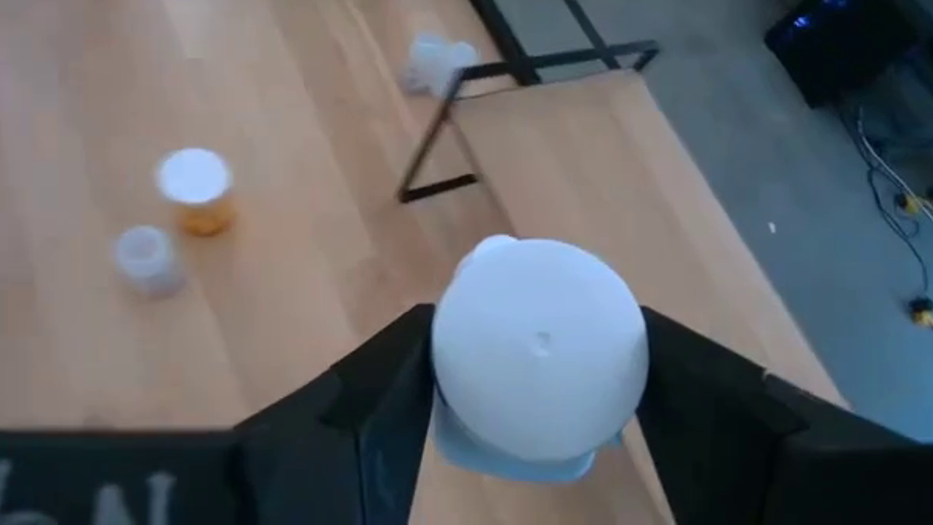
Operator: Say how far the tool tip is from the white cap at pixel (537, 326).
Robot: Approx. 2.0 cm
